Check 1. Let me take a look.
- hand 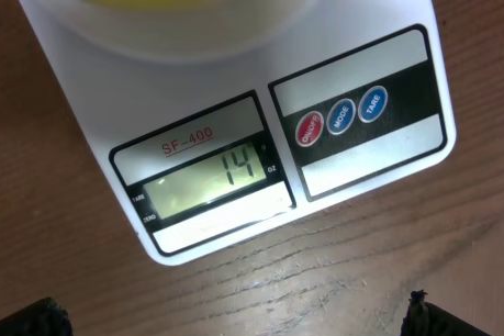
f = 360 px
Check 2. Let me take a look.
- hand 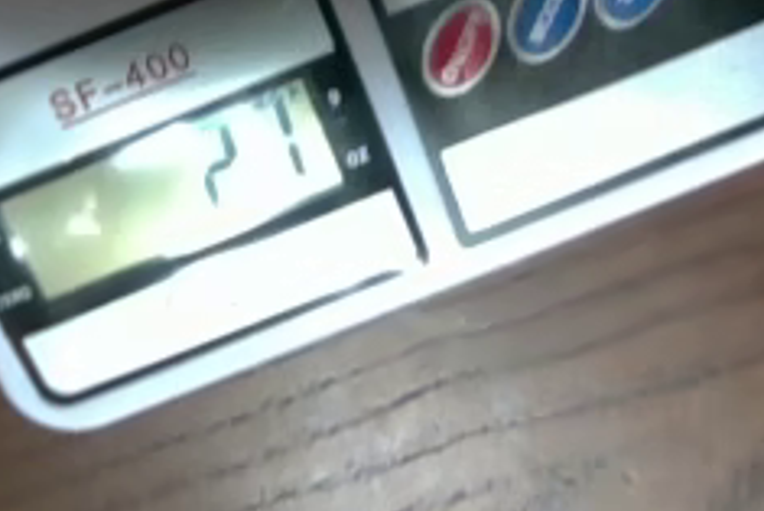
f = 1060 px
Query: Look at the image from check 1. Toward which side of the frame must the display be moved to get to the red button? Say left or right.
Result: right
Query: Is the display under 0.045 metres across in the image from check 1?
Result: yes
